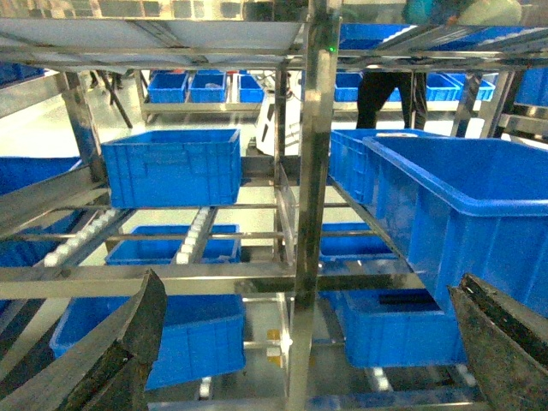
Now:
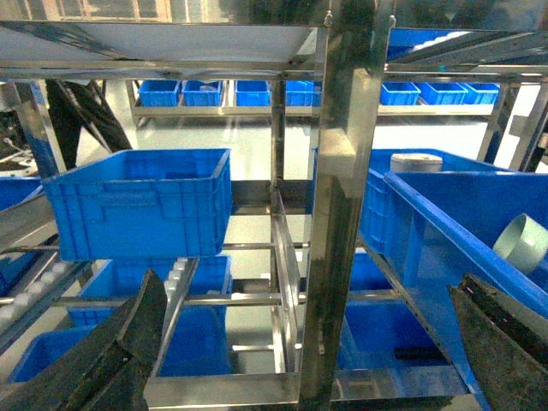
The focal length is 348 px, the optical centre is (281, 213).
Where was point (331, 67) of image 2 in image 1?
[311, 47]
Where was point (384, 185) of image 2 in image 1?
[364, 147]
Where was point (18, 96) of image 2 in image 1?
[67, 84]
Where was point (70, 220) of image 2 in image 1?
[120, 175]
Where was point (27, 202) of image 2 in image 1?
[72, 171]
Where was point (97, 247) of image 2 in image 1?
[140, 197]
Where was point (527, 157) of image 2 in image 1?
[490, 135]
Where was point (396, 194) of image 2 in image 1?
[371, 151]
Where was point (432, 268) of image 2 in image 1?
[392, 197]
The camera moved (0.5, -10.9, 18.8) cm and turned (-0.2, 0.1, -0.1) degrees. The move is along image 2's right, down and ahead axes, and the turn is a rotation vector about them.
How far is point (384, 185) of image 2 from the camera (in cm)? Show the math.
Match in image 1: (364, 147)
Lens distortion: small
Without the rotation = (364, 147) rotated by (0.2, -0.1, 0.1) degrees = (364, 146)
Disparity in y = 146 - 185 = -39 px
Pixels from centre = 146 - 213 = -67 px
Depth = (focal length · move down - pixels from centre · move ahead) / disparity = (348 · (-10.9) - (-67) · 18.8) / (-39) = (-3793.2 - (-1259.6)) / (-39) = -2533.6 / (-39) = 65.0 cm
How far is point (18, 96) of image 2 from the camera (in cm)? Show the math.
Match in image 1: (67, 84)
Lens distortion: small
Without the rotation = (67, 84) rotated by (0.2, -0.1, 0.1) degrees = (66, 82)
Disparity in x = 66 - 18 = 48 px
Pixels from centre = 66 - 281 = -215 px
Depth = (focal length · move right - pixels from centre · move ahead) / disparity = (348 · 0.5 - (-215) · 18.8) / 48 = (174 - (-4042)) / 48 = 4216 / 48 = 87.8 cm
